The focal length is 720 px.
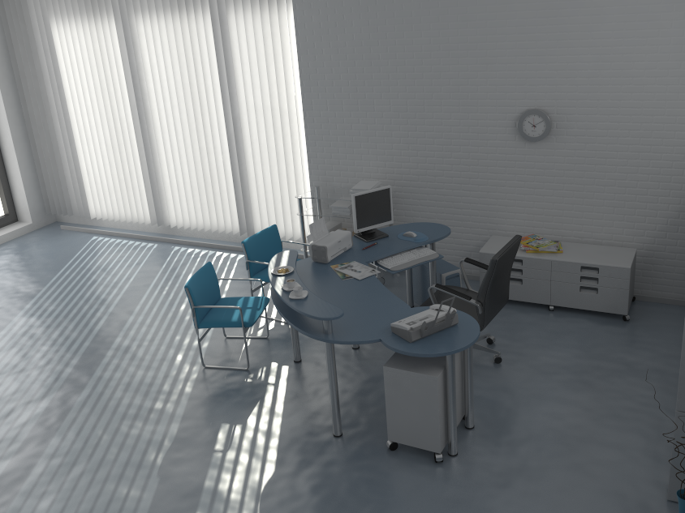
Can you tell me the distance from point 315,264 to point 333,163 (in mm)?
1896

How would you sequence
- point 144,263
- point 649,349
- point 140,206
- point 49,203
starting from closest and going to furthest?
point 649,349 → point 144,263 → point 140,206 → point 49,203

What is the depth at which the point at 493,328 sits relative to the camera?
5.95 meters

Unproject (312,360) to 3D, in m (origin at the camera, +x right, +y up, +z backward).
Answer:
(-0.23, -0.82, -5.69)

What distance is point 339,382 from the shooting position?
5.36 metres

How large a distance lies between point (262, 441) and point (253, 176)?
12.3ft

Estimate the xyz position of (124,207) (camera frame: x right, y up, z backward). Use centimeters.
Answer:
(-266, 60, -877)

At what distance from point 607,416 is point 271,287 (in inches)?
95.6

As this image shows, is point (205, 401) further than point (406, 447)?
Yes

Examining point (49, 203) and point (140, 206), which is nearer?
point (140, 206)

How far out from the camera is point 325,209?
708 cm

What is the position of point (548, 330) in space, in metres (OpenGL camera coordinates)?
(1.67, -0.60, -5.85)

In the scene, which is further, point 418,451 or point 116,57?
point 116,57

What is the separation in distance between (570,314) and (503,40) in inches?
92.8

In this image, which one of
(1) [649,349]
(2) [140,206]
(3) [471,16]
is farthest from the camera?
(2) [140,206]

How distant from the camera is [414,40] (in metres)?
6.30

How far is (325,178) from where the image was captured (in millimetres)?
7256

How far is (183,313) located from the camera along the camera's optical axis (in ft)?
21.9

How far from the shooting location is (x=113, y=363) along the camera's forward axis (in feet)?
19.3

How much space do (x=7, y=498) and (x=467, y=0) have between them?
16.4 feet

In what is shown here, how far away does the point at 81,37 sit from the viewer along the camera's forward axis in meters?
8.15

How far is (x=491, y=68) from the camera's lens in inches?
240

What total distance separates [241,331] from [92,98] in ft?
12.8
